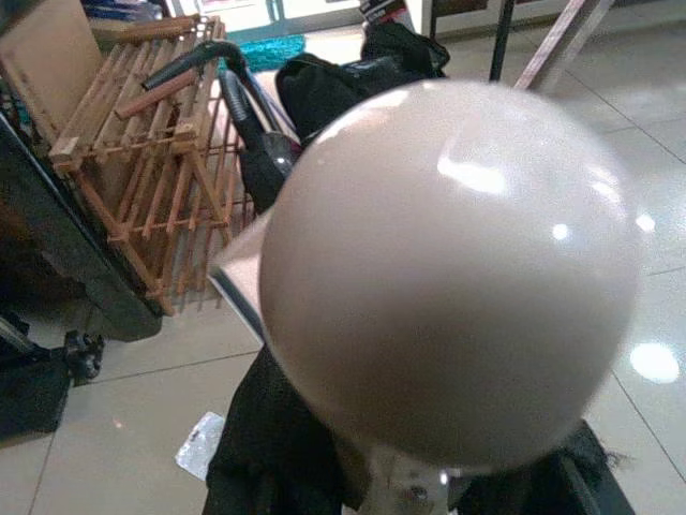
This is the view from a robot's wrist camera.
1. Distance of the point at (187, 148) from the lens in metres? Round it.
0.72 m
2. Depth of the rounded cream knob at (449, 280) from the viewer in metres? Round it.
0.05 m
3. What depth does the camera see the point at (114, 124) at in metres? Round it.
0.76 m
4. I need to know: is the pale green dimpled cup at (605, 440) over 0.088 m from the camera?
not in view
